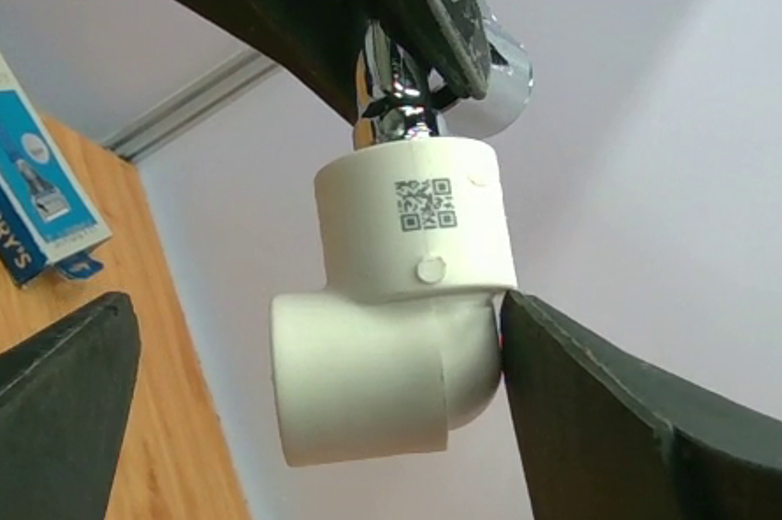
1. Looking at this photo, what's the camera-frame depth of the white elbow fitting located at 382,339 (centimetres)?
Roughly 13.5 cm from the viewpoint.
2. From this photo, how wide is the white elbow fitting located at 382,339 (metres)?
Just about 0.045 m.
